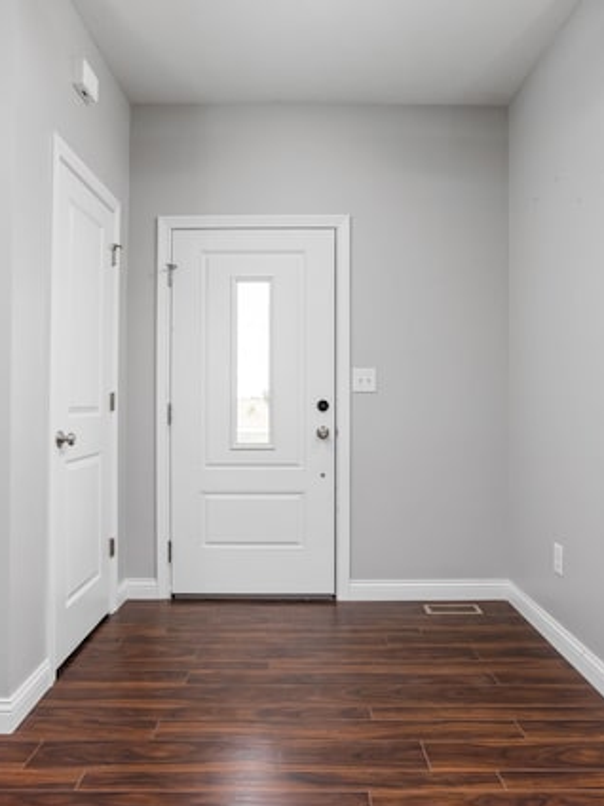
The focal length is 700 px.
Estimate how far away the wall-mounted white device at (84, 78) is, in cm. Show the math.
Edge pixels: (86, 59), (86, 103)
Physical span ≈ 18.2 cm
Span in the image = 103 - 59 = 44 px
Depth = focal length * physical span / span in the image = 700 * 18.2 / 44 = 289.5 cm
